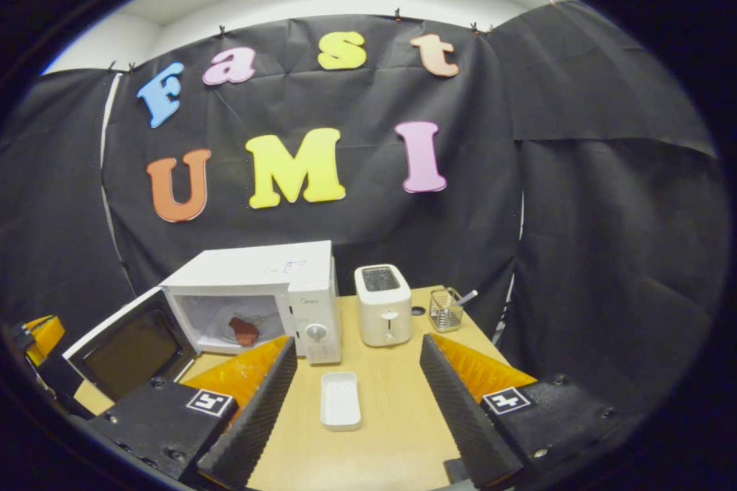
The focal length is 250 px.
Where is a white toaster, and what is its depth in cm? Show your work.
Position in the image: (383, 304)
Edges: (359, 308), (411, 301)
Size in pixels = sqrt((411 - 359)^2 + (308 - 301)^2) = 52 px
Physical size: about 12.0 cm
Distance from the camera = focal length * physical size / size in pixels = 250 * 12.0 / 52 = 57.7 cm
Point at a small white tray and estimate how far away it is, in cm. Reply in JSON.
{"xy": [340, 399], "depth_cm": 40.6}
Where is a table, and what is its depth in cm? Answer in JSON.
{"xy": [393, 424], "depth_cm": 33.8}
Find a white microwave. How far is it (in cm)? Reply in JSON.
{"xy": [260, 287], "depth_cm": 46.8}
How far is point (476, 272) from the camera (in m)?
0.966
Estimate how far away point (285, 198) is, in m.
0.913
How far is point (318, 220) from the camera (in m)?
0.932
